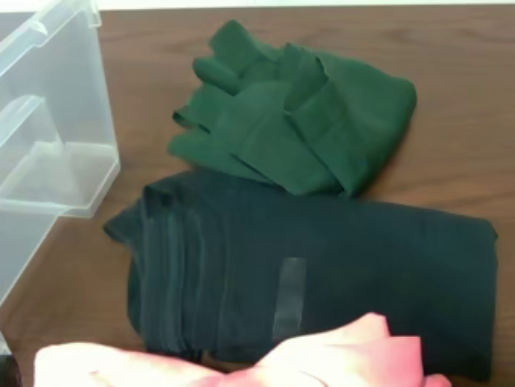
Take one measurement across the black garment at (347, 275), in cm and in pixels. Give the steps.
Physical size ≈ 18.5 cm
Edge pixels: (134, 260), (494, 286)
Size in pixels = √((494 - 134)² + (286 - 260)²) = 361 px
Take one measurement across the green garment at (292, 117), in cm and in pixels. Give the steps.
Physical size ≈ 14.0 cm
Edge pixels: (200, 87), (393, 150)
Size in pixels = √((393 - 200)² + (150 - 87)²) = 203 px
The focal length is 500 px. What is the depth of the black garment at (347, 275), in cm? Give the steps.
Depth = focal length × physical size / size in pixels = 500 × 18.5 / 361 = 25.6 cm
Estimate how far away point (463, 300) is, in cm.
23.3
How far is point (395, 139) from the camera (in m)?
0.35
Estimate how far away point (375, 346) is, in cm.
19.1
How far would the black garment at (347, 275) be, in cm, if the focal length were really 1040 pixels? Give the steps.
Depth = focal length × physical size / size in pixels = 1040 × 18.5 / 361 = 53.3 cm
